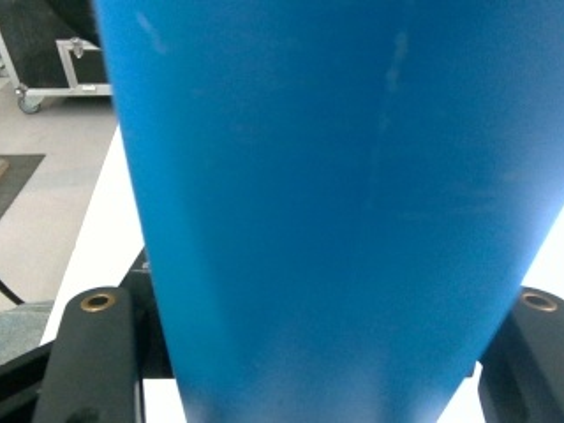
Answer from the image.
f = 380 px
Tell me by how much the spot at <32, 215> is farther from the camera than the blue wall at <342, 177>. Measure in inches. -> 51.1 inches
Need to know how much deeper the spot at <39, 106> is than the spot at <267, 404>. Measure in inches. -> 78.1 inches
Depth ordering question: the spot at <127, 219> in front of the spot at <30, 275> relative to the camera? (Y/N) -> Y
